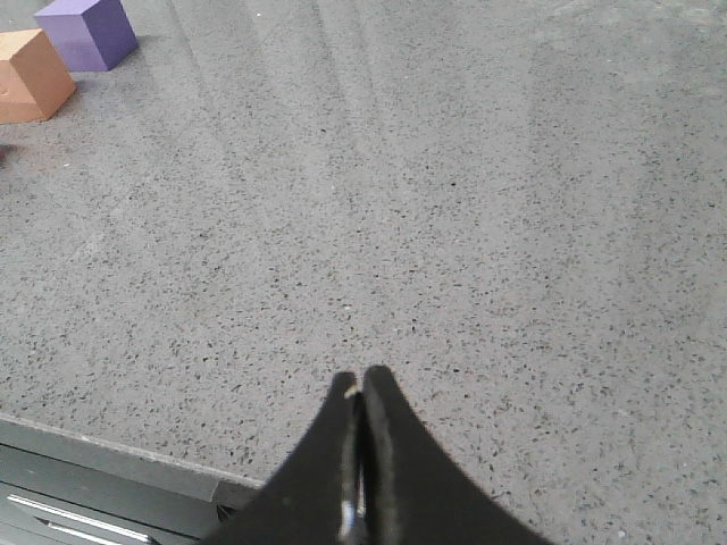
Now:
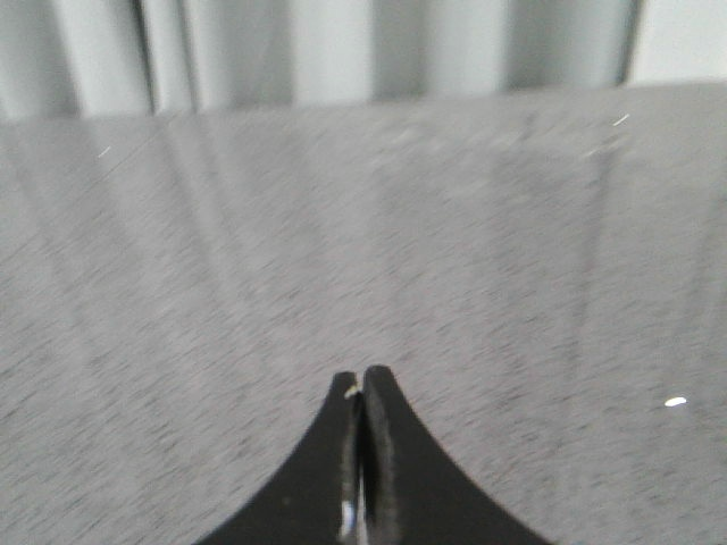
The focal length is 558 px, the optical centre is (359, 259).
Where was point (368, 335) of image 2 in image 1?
[527, 238]
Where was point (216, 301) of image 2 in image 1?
[372, 189]
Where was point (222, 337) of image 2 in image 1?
[379, 227]
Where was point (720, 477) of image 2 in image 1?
out of view
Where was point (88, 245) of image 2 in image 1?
[250, 121]
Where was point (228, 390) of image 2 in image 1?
[388, 280]
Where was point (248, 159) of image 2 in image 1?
[399, 28]
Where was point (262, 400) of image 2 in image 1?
[420, 293]
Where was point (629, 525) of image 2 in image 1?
out of view
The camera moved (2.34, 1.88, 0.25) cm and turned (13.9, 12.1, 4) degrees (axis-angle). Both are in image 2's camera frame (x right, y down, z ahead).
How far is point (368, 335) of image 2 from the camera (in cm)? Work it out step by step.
Match in image 1: (527, 238)
Lens distortion: small
With the camera's turn undone = (527, 238) rotated by (-13.9, -12.1, -4) degrees = (409, 366)
Parallax in x = 409 − 368 = 41 px
Pixels from centre = 409 − 359 = 50 px
Depth = (focal length × move right − pixels from centre × move ahead) / parallax = (558 × 2.34 − 50 × 0.25) / 41 = (1305.72 − 12.5) / 41 = 1293.22 / 41 = 31.5 cm
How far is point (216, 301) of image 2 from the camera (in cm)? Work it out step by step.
Match in image 1: (372, 189)
Lens distortion: small
With the camera's turn undone = (372, 189) rotated by (-13.9, -12.1, -4) degrees = (252, 329)
Parallax in x = 252 − 216 = 36 px
Pixels from centre = 252 − 359 = -107 px
Depth = (focal length × move right − pixels from centre × move ahead) / parallax = (558 × 2.34 − (-107) × 0.25) / 36 = (1305.72 − (-26.75)) / 36 = 1332.47 / 36 = 37.0 cm
